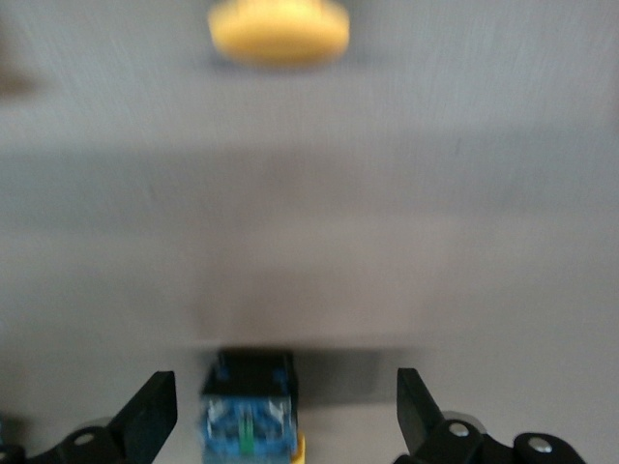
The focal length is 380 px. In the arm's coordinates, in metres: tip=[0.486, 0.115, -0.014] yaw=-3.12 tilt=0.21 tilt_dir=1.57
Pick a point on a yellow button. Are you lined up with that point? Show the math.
Yellow button: pixel (269, 33)
Going straight down, the gripper lands at: (289, 377)
Gap right in the picture ≈ 0.002 m
Gap up in the picture ≈ 0.130 m
Picture right, in the arm's axes = (cos(yaw), sin(yaw)) = (cos(-3.12), sin(-3.12)) = (-1.000, -0.022)
Picture up, in the arm's axes = (-sin(yaw), cos(yaw)) = (0.022, -1.000)
Move = gap right × picture right + gap up × picture up = 0.002 × (-1.000, -0.022) + 0.130 × (0.022, -1.000) = (0.001, -0.130) m
New position = tip + move = (0.486, 0.115) + (0.001, -0.130) = (0.487, -0.015) m
Length of the move = √(0.001² + (-0.130)²) = 0.130 m
Lined up (within 0.02 m)? 0.130 ≥ 0.02, so no
